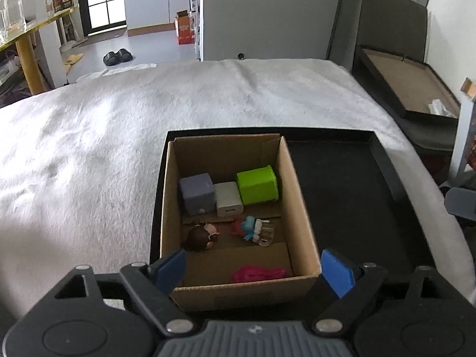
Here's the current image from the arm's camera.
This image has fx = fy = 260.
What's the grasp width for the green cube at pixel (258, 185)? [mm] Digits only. 49
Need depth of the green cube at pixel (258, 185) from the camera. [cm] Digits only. 31.7
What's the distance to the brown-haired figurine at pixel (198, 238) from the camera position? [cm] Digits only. 29.0
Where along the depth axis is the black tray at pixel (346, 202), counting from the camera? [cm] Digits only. 37.7
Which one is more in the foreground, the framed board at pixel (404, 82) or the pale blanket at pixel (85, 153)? pale blanket
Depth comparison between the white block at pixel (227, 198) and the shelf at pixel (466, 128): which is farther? shelf
